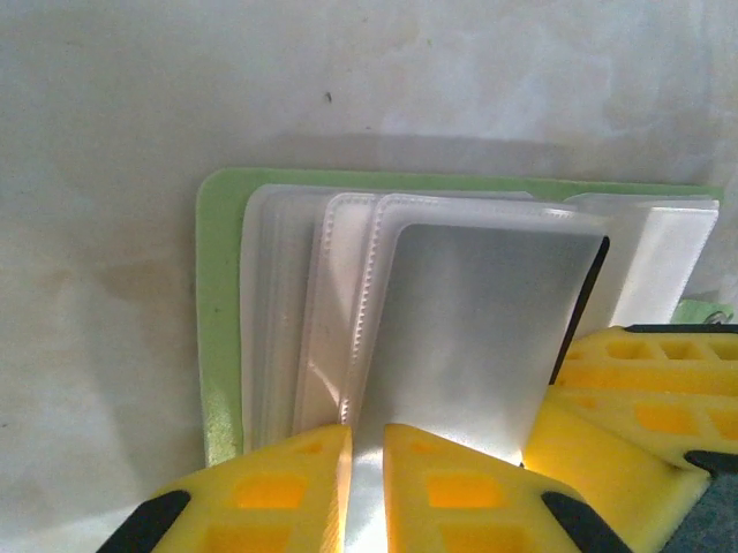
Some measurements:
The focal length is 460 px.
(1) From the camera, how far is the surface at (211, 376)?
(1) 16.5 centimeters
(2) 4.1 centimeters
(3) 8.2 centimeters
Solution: (3)
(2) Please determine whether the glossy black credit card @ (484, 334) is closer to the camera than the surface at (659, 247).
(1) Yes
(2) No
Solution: (1)
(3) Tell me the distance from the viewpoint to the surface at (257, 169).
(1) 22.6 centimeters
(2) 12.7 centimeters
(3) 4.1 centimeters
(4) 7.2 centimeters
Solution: (4)
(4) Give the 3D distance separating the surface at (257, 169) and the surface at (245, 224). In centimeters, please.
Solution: 0.9 centimeters
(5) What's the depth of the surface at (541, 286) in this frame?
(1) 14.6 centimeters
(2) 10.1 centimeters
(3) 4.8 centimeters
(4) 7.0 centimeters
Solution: (2)
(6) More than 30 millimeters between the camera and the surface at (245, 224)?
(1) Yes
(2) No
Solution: (1)
